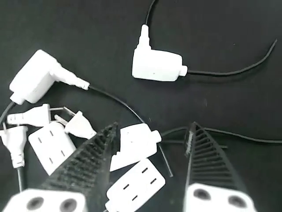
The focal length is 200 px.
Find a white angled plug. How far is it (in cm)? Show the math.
Pixel: (156, 66)
Edges: (134, 50), (181, 57)
Size in pixels = sqrt((181 - 134)^2 + (57 - 50)^2) = 48 px
Real size ≈ 4.9 cm
Distance = focal length * real size / size in pixels = 200 * 4.9 / 48 = 20.4 cm
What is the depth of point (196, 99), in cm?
21.7
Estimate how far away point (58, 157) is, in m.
0.186
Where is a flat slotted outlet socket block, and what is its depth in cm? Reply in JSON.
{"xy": [51, 146], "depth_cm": 19.0}
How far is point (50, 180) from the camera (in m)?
0.083
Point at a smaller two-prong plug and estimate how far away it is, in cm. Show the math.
Pixel: (79, 125)
Edges: (66, 131), (84, 117)
Size in pixels = sqrt((84 - 66)^2 + (131 - 117)^2) = 23 px
Real size ≈ 2.3 cm
Distance = focal length * real size / size in pixels = 200 * 2.3 / 23 = 20.0 cm
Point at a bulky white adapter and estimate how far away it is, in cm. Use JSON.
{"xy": [36, 79], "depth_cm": 20.1}
